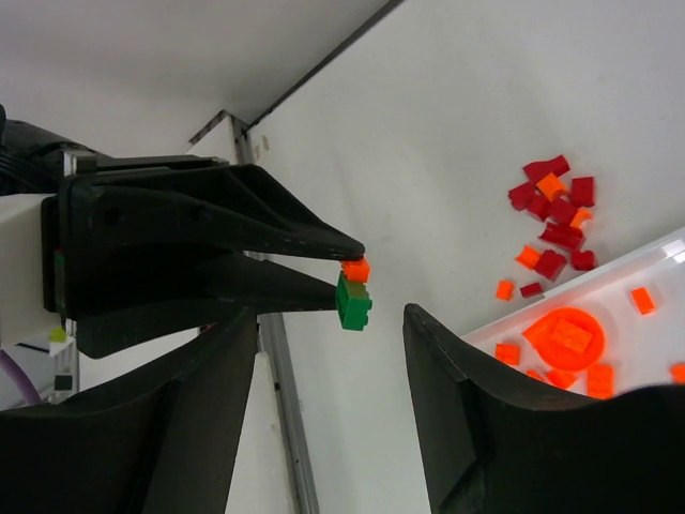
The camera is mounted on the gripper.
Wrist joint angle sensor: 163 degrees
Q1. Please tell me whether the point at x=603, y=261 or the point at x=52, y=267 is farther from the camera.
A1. point at x=603, y=261

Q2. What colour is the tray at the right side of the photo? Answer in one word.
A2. White

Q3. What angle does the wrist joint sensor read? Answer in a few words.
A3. 163 degrees

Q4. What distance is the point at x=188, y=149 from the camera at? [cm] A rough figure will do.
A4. 75

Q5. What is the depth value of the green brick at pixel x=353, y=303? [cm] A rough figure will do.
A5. 19

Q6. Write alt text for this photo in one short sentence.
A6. Black gripper fingers hold small toy bricks above a pale surface with scattered red and orange pieces.

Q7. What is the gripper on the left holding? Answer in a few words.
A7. Small green and orange bricks

